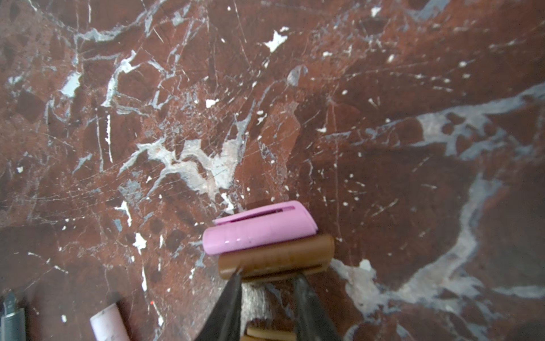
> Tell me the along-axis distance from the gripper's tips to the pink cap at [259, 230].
9 millimeters
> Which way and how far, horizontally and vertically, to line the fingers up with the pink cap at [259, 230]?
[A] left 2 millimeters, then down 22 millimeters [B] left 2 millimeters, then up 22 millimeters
B
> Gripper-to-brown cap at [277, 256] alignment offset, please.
right 7 millimeters, then up 15 millimeters
